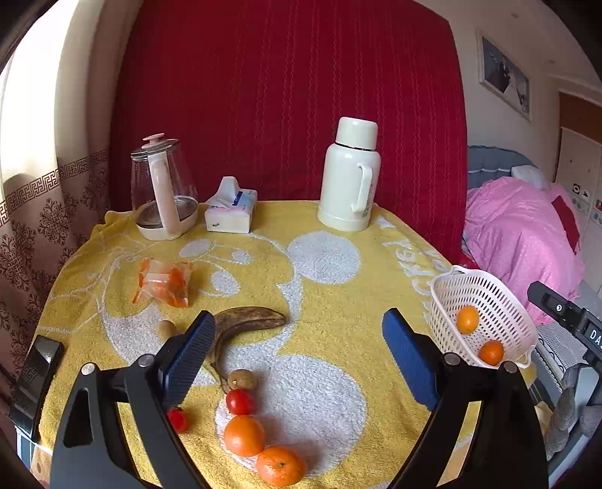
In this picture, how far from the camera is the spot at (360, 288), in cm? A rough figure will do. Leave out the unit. 35
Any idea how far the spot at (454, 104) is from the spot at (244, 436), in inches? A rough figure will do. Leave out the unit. 57
